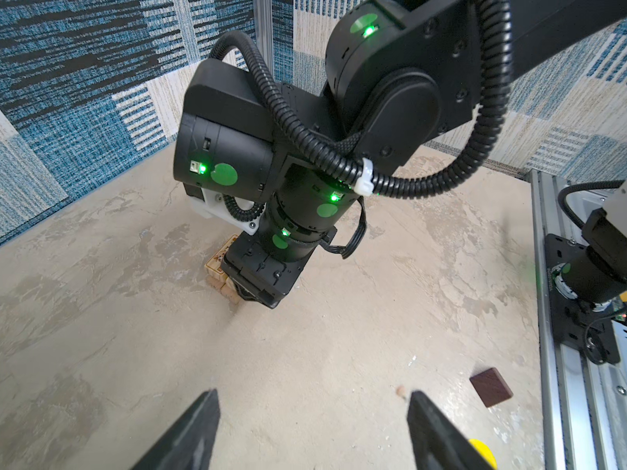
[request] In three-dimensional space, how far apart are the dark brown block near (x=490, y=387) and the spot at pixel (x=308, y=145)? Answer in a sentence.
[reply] Taking depth into account, the dark brown block near (x=490, y=387) and the spot at pixel (x=308, y=145) are 333 millimeters apart.
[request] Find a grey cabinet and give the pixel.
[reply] No grey cabinet in view, so I can't say.
